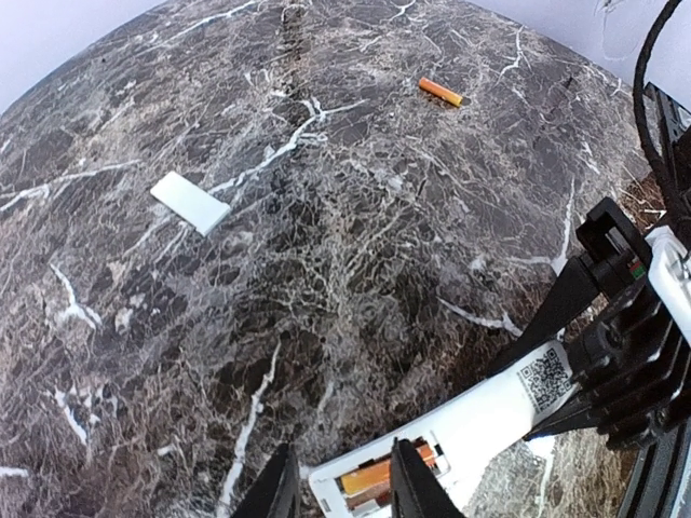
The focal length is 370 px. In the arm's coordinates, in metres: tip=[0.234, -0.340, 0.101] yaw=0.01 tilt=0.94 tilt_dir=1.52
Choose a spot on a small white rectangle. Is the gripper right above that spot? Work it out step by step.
Small white rectangle: pixel (192, 204)
Spot straight below the gripper: (333, 456)
Error right in the image ~ -0.092 m
Error up in the image ~ 0.152 m
Image right, in the arm's axes = (cos(yaw), sin(yaw)) = (cos(0.01), sin(0.01)) = (1.000, 0.010)
Image up, in the arm's axes = (-sin(yaw), cos(yaw)) = (-0.010, 1.000)
Move = error right * image right + error up * image up = -0.092 * (1.000, 0.010) + 0.152 * (-0.010, 1.000) = (-0.094, 0.151) m
New position = tip + move = (0.234, -0.340) + (-0.094, 0.151) = (0.140, -0.189) m
Distance to move = sqrt((-0.094)**2 + 0.151**2) = 0.178 m
Lined up (within 0.02 m)? 0.178 >= 0.02, so no
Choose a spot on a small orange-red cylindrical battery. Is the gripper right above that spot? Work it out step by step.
Small orange-red cylindrical battery: pixel (428, 85)
Spot straight below the gripper: (333, 456)
Error right in the image ~ 0.090 m
Error up in the image ~ 0.293 m
Image right, in the arm's axes = (cos(yaw), sin(yaw)) = (cos(0.01), sin(0.01)) = (1.000, 0.010)
Image up, in the arm's axes = (-sin(yaw), cos(yaw)) = (-0.010, 1.000)
Move = error right * image right + error up * image up = 0.090 * (1.000, 0.010) + 0.293 * (-0.010, 1.000) = (0.087, 0.294) m
New position = tip + move = (0.234, -0.340) + (0.087, 0.294) = (0.321, -0.046) m
Distance to move = sqrt(0.087**2 + 0.294**2) = 0.307 m
Lined up (within 0.02 m)? 0.307 >= 0.02, so no
